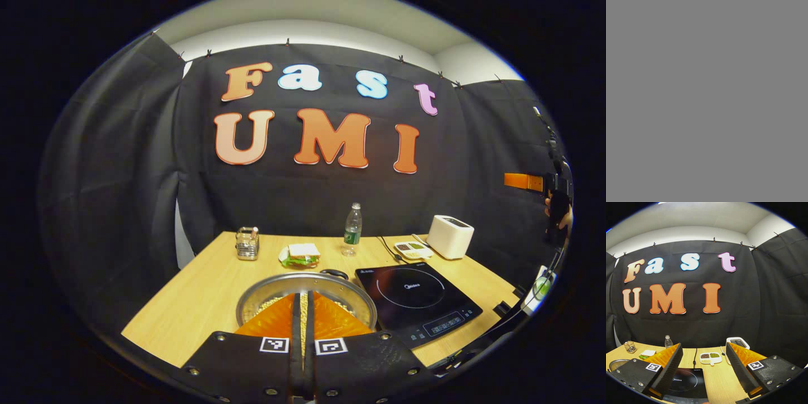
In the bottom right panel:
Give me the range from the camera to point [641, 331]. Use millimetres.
727 millimetres

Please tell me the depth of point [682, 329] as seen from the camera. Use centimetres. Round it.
79 centimetres

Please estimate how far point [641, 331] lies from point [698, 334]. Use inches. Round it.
25 inches

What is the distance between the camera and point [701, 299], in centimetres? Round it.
82 centimetres

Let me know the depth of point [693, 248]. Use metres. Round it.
0.85 metres

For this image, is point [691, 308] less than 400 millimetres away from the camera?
no

